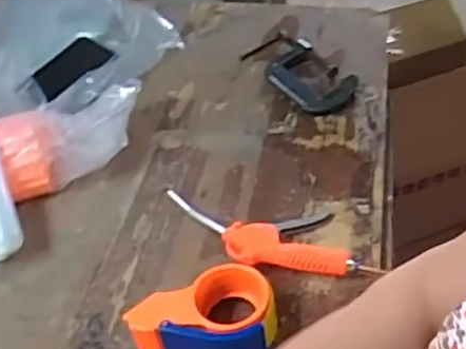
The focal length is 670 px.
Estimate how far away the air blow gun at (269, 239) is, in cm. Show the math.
Endpoints: (167, 190), (385, 270)
Physical size ≈ 26.8 cm
Apparent size = √((385 − 167)² + (270 − 190)²) = 232 px
Distance = focal length × physical size ÷ apparent size = 670 × 26.8 ÷ 232 = 77.4 cm
